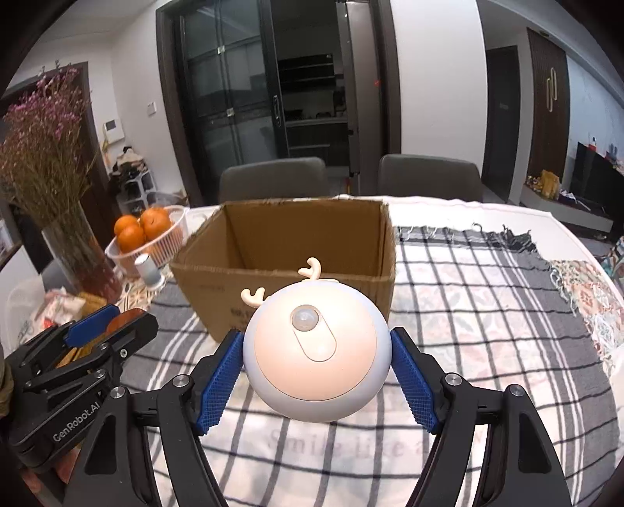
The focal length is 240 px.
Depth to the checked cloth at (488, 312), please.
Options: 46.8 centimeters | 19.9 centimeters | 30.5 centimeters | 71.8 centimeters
30.5 centimeters
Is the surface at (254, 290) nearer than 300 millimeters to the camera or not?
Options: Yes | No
Yes
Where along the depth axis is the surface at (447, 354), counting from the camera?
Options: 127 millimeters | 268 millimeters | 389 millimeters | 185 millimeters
268 millimeters
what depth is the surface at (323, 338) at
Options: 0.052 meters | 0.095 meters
0.095 meters
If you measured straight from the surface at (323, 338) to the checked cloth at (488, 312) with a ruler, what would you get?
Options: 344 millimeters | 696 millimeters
344 millimeters
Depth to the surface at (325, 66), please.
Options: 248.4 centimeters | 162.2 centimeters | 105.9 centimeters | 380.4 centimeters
248.4 centimeters
